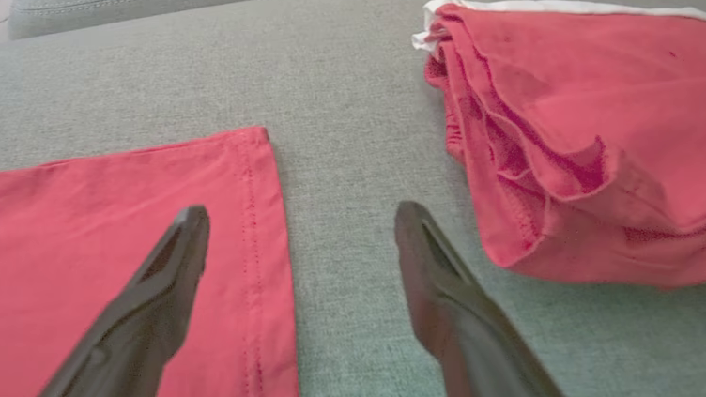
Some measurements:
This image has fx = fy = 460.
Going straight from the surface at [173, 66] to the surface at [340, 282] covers 0.18 meters.
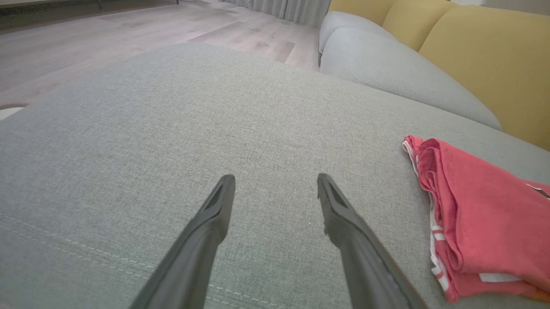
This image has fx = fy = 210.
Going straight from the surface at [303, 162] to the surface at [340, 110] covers 0.14 meters.
